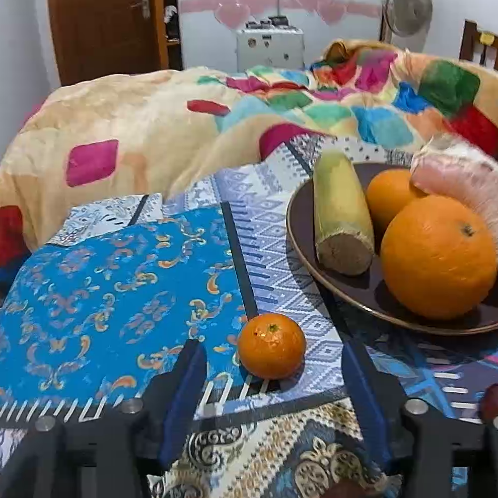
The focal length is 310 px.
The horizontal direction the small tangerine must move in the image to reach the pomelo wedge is right.
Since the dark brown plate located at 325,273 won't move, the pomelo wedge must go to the left in the image to meet it.
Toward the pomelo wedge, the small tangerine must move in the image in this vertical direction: up.
